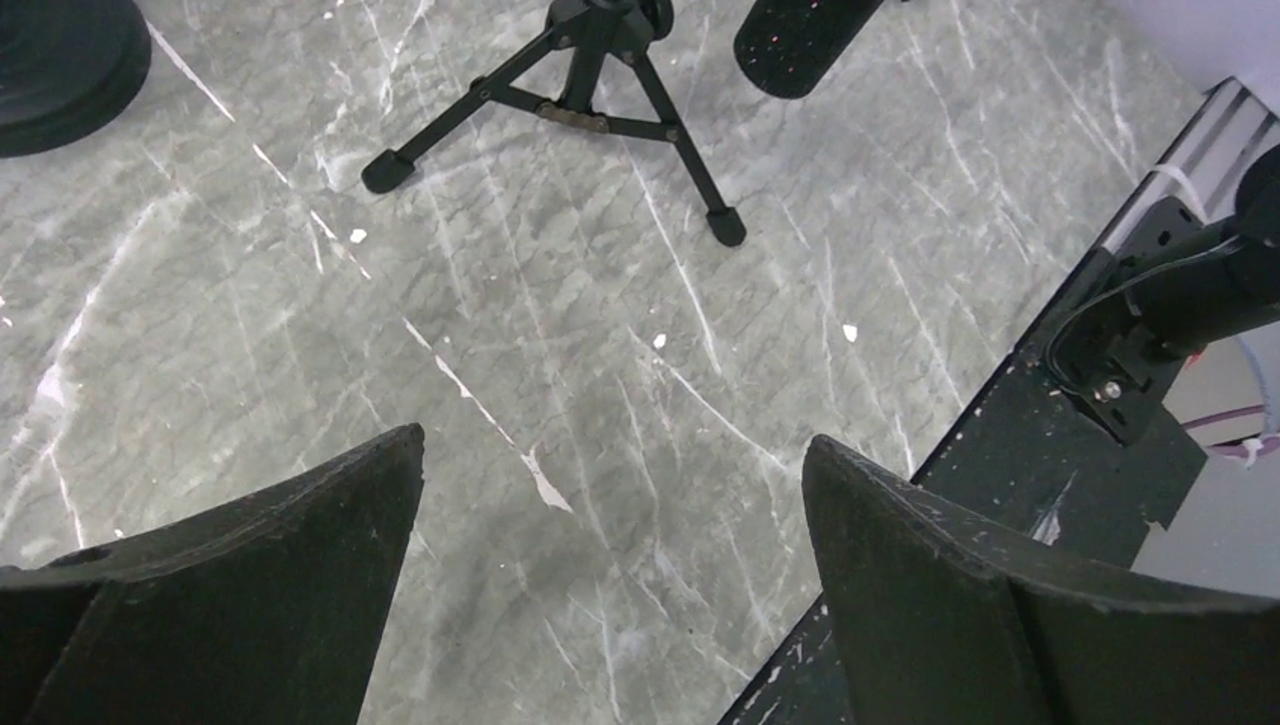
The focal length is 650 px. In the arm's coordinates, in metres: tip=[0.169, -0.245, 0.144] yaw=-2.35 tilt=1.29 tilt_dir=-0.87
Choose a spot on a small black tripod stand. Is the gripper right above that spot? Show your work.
Small black tripod stand: at (601, 29)
Spot straight below the gripper: (528, 526)
Gap right in the image ≈ 0.004 m
Gap up in the image ≈ 0.188 m
Image right, in the arm's axes = (cos(yaw), sin(yaw)) = (cos(-2.35), sin(-2.35)) = (-0.703, -0.711)
Image up, in the arm's axes = (-sin(yaw), cos(yaw)) = (0.711, -0.703)
Move = gap right * image right + gap up * image up = 0.004 * (-0.703, -0.711) + 0.188 * (0.711, -0.703) = (0.131, -0.135) m
New position = tip + move = (0.169, -0.245) + (0.131, -0.135) = (0.300, -0.380) m
Length of the move = sqrt(0.131^2 + (-0.135)^2) = 0.188 m
Lined up (within 0.02 m)? 0.188 >= 0.02, so no
